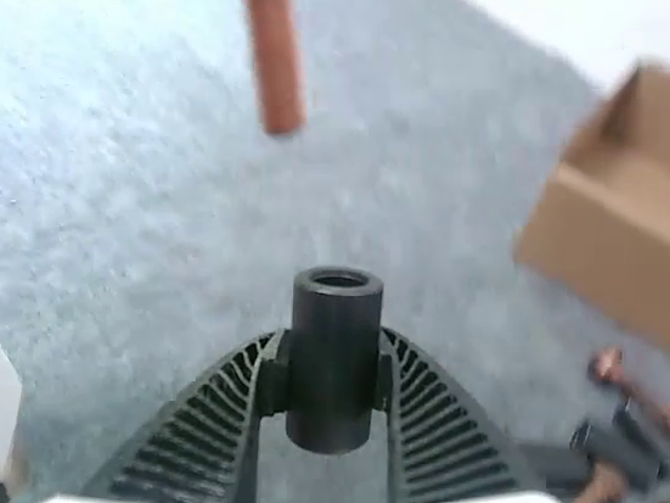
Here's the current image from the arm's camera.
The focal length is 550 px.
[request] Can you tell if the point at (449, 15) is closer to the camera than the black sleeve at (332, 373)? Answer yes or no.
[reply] no
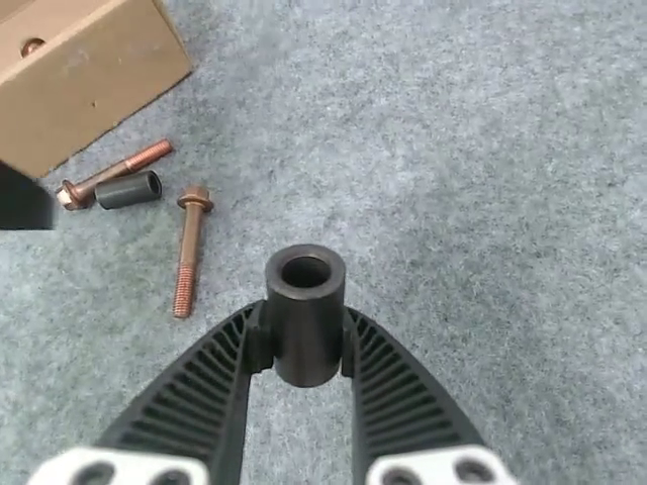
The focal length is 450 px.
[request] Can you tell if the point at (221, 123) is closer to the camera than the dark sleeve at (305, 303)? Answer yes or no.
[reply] no
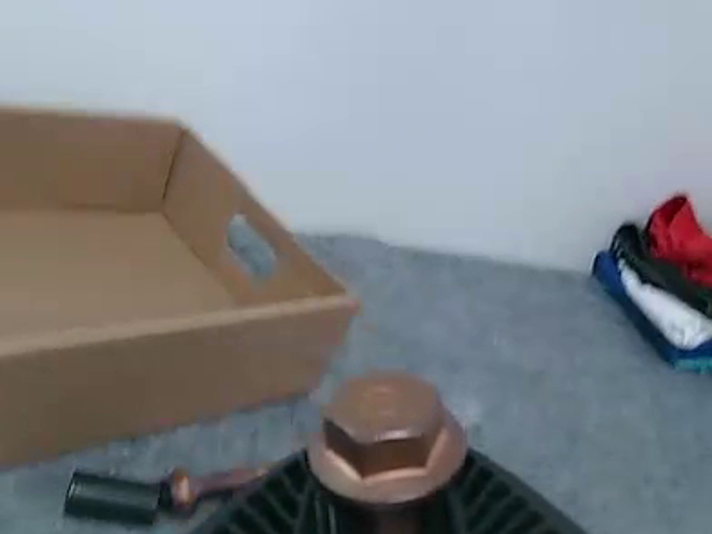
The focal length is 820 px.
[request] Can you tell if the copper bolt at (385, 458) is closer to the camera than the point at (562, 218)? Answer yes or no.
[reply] yes
